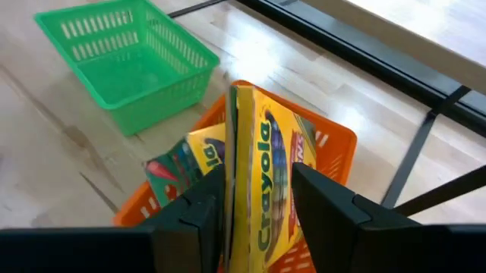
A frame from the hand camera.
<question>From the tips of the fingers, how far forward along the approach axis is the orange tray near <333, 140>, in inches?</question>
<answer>3.6 inches</answer>
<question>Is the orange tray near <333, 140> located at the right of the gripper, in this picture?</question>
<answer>Yes</answer>
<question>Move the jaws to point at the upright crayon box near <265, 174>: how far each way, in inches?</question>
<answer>Left 0.1 inches, up 0.3 inches</answer>
